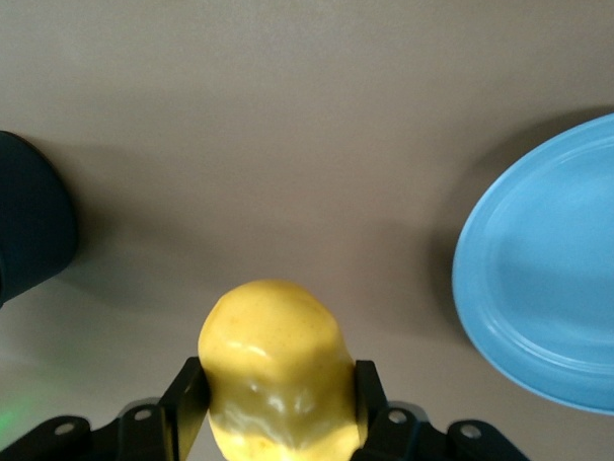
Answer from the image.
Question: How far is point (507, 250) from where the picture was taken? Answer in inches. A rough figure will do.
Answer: 10 in.

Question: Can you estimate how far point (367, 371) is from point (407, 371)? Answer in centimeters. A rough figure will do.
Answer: 21 cm.

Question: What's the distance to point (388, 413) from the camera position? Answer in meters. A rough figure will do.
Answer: 0.11 m.

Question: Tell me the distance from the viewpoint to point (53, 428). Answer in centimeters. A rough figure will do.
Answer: 10 cm.

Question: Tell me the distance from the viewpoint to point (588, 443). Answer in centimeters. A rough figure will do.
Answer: 30 cm.

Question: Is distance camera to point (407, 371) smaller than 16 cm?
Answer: No.

